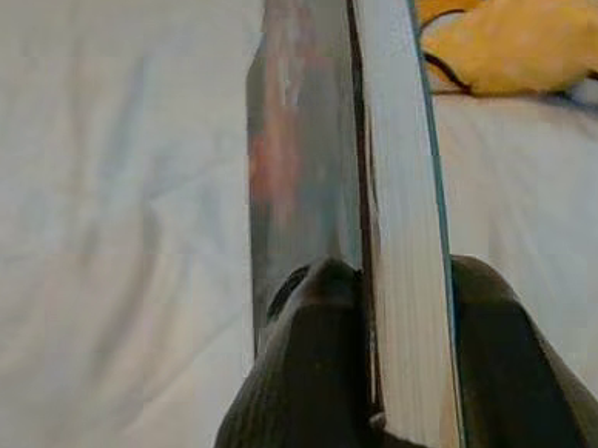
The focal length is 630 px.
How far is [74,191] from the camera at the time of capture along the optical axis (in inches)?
13.58

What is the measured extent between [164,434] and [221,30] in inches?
16.10

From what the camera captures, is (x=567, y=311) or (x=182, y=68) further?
(x=182, y=68)

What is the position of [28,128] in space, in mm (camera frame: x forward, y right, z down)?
(410, -171, -61)

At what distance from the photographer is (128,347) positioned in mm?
260

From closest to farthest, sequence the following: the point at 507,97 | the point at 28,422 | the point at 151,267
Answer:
the point at 28,422
the point at 151,267
the point at 507,97

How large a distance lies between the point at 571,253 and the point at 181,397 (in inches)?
7.75

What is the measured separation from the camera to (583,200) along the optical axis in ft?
1.092

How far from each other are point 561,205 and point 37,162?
0.297 meters

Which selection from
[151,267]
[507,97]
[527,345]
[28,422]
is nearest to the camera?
[527,345]

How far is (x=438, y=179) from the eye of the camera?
7.5 cm

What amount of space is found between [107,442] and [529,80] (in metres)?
0.335

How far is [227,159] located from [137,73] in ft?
0.512

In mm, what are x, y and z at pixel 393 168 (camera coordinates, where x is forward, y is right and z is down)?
(75, 11, -7)

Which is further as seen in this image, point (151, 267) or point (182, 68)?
point (182, 68)

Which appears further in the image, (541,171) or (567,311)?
(541,171)

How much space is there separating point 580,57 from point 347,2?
1.153ft

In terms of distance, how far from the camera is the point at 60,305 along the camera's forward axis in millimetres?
277

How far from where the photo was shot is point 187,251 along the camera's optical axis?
0.302 meters

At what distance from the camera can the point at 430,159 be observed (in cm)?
7.6

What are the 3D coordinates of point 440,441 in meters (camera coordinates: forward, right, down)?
(0.060, 0.014, 0.021)

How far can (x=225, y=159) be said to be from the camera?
0.372 metres

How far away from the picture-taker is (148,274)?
11.44 inches
